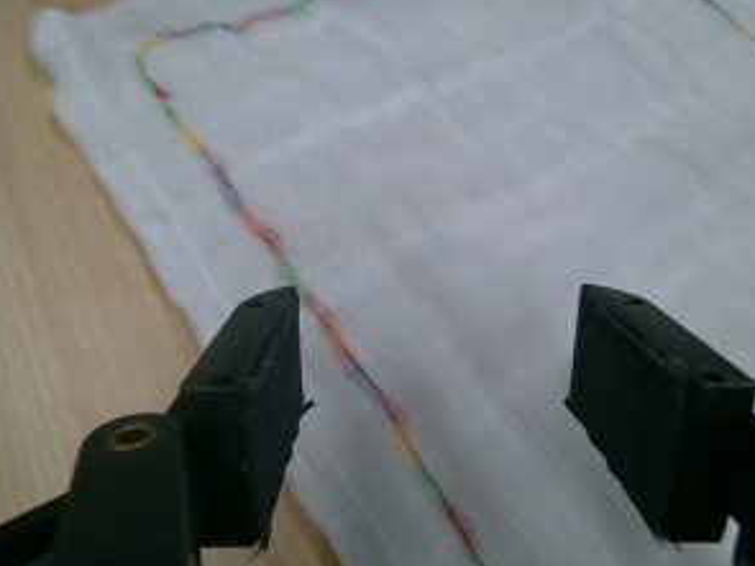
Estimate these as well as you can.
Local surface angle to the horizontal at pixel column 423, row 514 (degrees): 0
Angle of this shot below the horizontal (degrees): 61
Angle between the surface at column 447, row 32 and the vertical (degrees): 90
